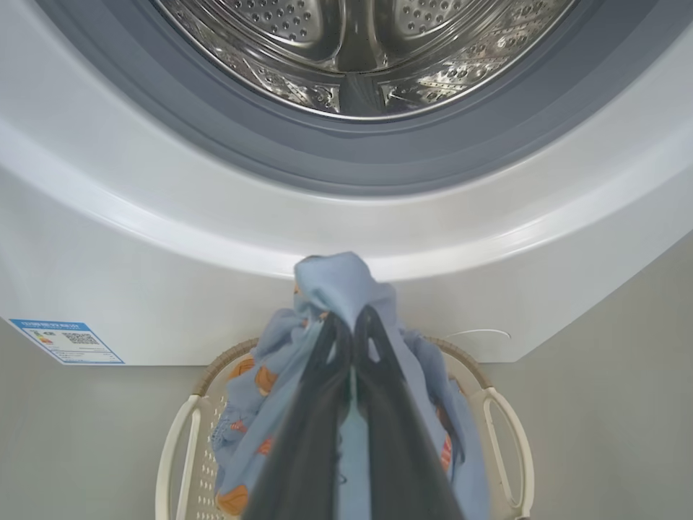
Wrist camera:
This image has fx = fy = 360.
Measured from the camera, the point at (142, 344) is 368 millimetres away.
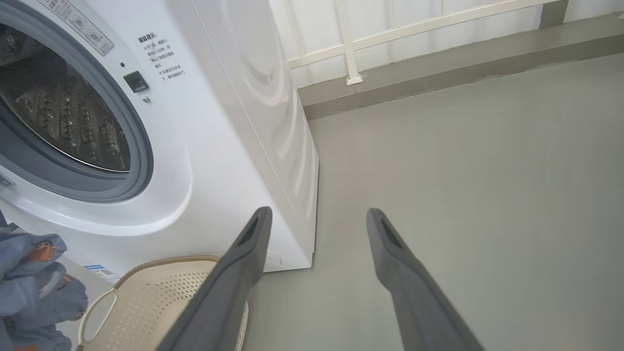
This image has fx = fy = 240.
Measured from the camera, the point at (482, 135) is 680 millimetres away.
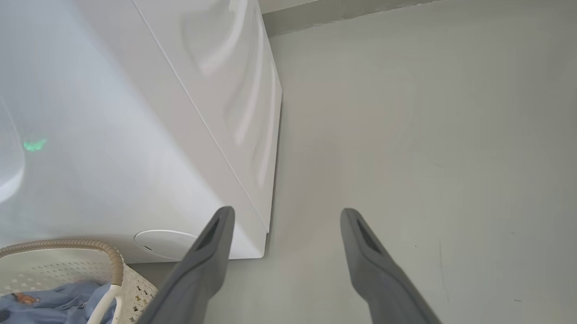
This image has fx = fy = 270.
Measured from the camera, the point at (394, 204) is 396 millimetres away.
